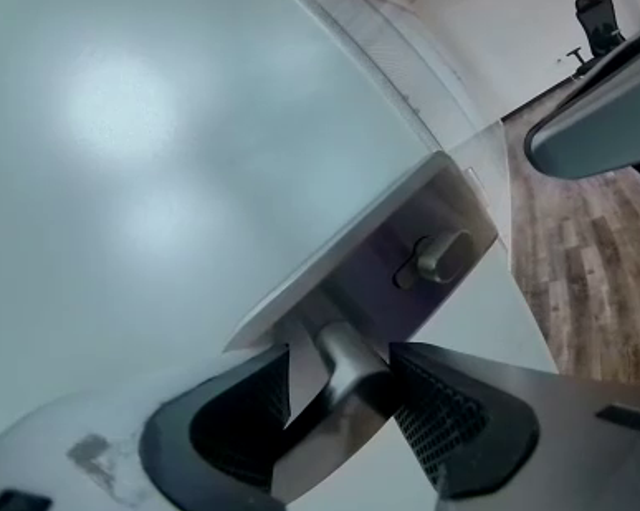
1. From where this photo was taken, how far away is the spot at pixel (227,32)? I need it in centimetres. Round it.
Approximately 63 cm.
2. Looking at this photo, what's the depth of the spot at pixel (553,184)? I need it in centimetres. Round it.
152 cm from the camera.
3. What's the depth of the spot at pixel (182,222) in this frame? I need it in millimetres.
Its depth is about 468 mm.
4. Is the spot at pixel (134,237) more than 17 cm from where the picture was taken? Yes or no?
yes
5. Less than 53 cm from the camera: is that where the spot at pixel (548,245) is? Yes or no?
no
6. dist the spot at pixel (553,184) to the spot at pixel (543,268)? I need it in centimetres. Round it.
I get 101 cm.
